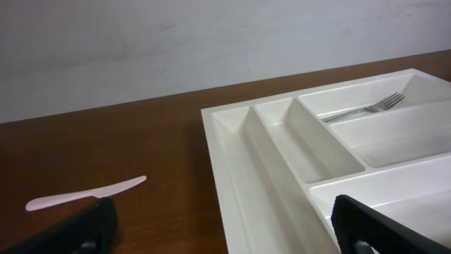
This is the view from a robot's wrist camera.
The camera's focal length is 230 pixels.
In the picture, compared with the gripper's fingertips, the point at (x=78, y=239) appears lower.
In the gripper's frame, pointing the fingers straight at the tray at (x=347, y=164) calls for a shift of 15.3 cm to the right and 9.6 cm down.
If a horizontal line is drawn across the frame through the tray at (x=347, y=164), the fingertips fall below it.
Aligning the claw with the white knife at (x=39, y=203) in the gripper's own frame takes 27.8 cm to the left and 17.8 cm down.
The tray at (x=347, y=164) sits 28.7 cm from the camera.
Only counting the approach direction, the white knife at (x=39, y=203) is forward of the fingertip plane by 18.1 cm.
